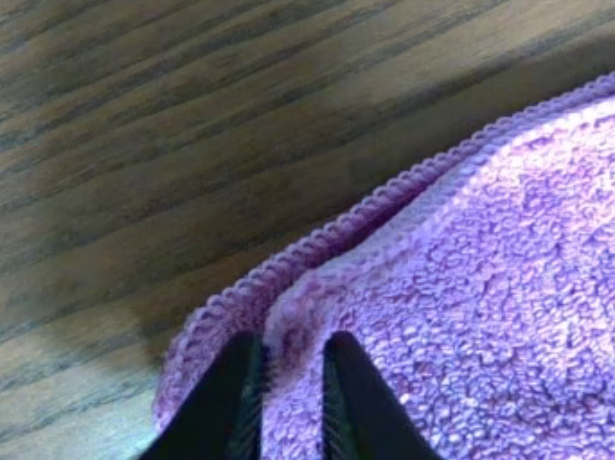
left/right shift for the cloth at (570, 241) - right 0.055 m
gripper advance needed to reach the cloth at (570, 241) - 0.022 m
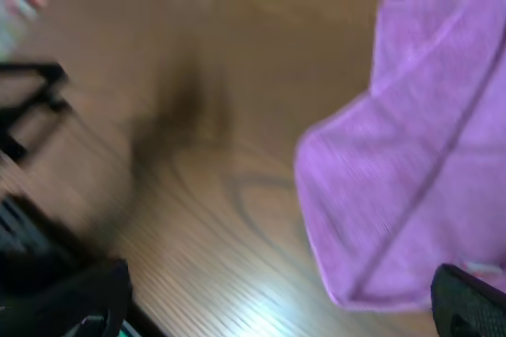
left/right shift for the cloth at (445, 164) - right 0.137 m
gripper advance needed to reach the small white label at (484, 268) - 0.103 m
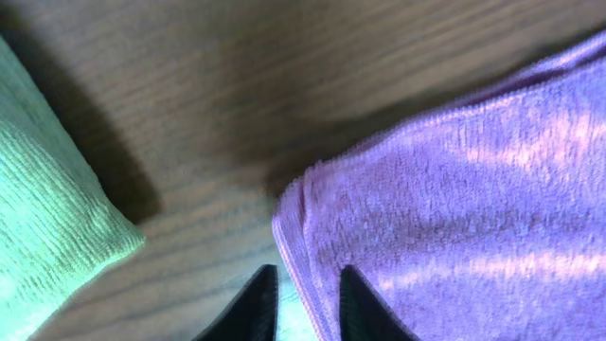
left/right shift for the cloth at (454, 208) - right 0.077 m
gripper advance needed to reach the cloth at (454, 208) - 0.061 m
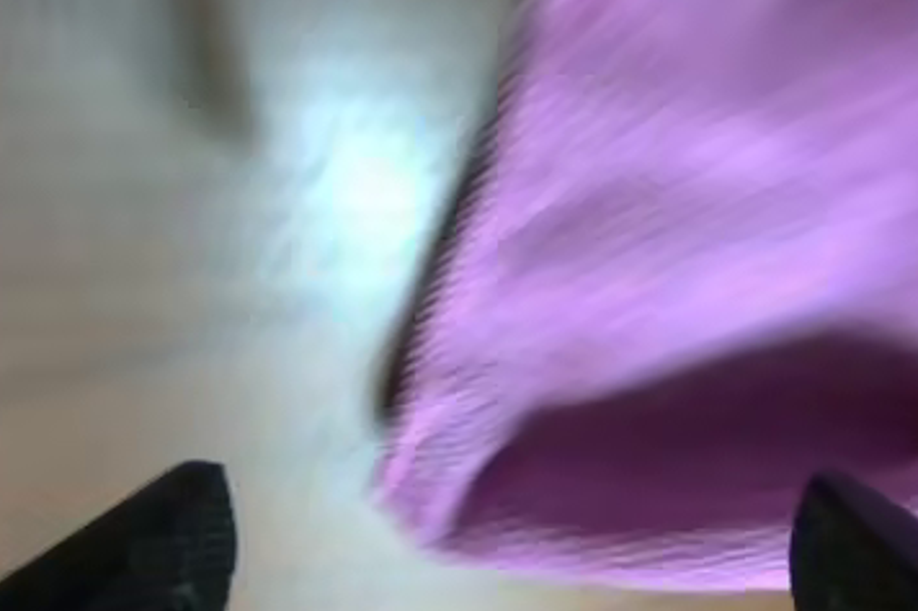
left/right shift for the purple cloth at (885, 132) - right 0.061 m
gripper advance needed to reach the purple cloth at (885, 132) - 0.054 m
